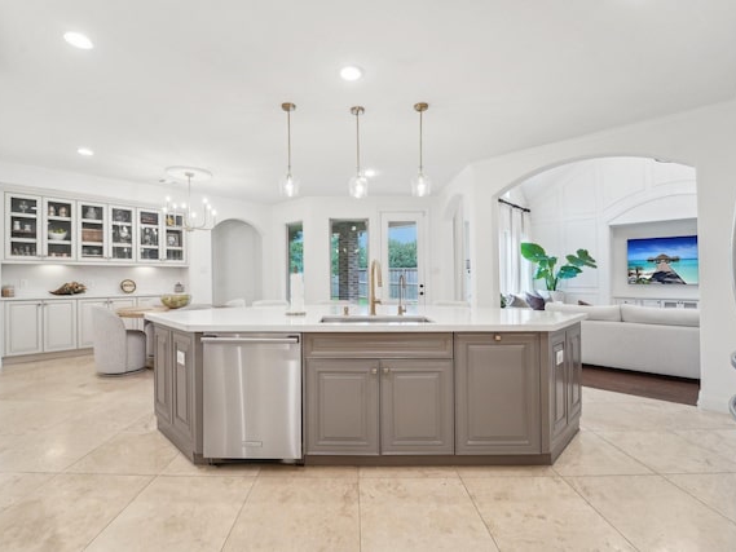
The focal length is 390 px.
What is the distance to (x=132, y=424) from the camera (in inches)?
115

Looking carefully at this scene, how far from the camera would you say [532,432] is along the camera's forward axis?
7.49 feet

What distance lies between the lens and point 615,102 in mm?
3352

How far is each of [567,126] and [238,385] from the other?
3796 mm

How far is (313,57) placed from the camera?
2.59m

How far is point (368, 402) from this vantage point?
2.27m

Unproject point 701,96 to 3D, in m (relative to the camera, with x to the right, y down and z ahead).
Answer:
(2.72, -1.47, 3.25)

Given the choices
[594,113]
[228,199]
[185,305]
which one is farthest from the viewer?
[228,199]

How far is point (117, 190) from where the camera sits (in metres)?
5.68

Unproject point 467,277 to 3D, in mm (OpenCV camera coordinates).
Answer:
(1832, 24, 7213)

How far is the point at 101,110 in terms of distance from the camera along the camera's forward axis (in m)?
3.33

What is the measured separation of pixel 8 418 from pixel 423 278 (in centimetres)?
577

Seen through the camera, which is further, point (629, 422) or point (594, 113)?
point (594, 113)

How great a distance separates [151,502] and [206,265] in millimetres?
5260

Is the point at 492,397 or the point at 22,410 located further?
the point at 22,410

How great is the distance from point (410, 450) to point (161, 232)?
565cm

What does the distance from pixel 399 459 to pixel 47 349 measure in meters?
5.19

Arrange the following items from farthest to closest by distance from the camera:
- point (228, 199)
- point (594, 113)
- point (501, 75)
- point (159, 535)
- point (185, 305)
point (228, 199) → point (185, 305) → point (594, 113) → point (501, 75) → point (159, 535)

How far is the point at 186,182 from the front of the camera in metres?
5.81

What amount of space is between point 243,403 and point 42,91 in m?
2.96

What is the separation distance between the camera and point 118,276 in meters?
6.02

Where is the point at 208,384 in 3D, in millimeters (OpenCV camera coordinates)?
(-941, 641, 2252)

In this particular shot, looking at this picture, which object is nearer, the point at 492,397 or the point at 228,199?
the point at 492,397
